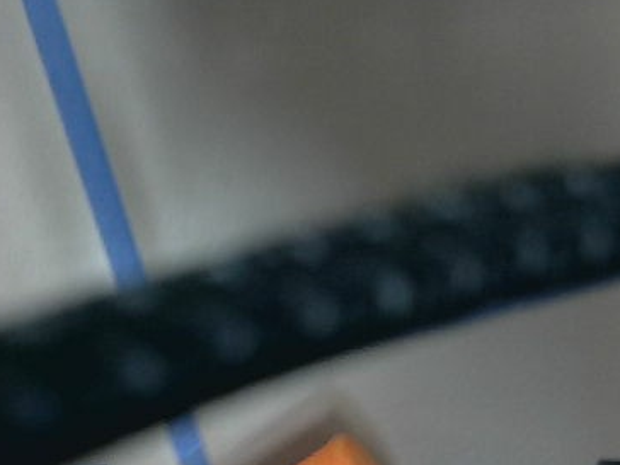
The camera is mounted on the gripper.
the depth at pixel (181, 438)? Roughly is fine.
Approx. 10 in
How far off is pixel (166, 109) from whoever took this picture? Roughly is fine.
Approx. 9 in
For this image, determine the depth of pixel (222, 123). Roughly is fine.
Approx. 9 in
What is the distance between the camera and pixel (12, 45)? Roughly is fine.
Approx. 9 in
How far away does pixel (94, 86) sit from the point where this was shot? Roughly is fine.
Approx. 9 in
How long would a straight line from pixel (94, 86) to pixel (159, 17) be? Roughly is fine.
Approx. 1 in
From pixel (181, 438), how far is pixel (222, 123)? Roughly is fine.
Approx. 4 in
